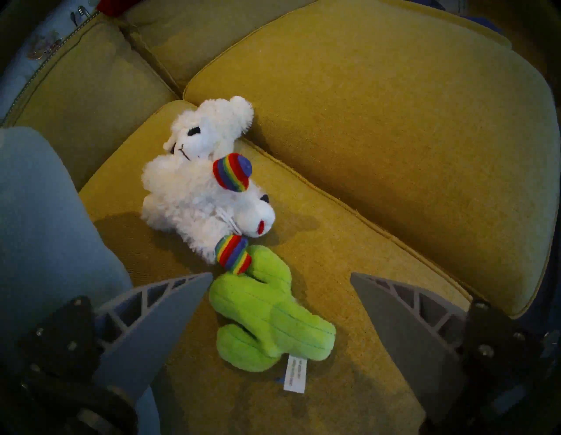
In the actual world, the green cactus at [270, 316] is how far from the plain lamb at [212, 131]? A rough figure will do. Don't use digits. Answer: Twenty-one centimetres.
whats closer to the camera the green cactus at [270, 316] or the rainbow lamb at [206, 209] Answer: The green cactus.
Find the distance between the plain lamb at [212, 131] and the camera. A rough figure will do. Don't use digits. Answer: Twenty-four centimetres.
Estimate how far from the lens pixel [290, 349] is. A rough figure will do. Don't use digits. Answer: Fourteen centimetres.
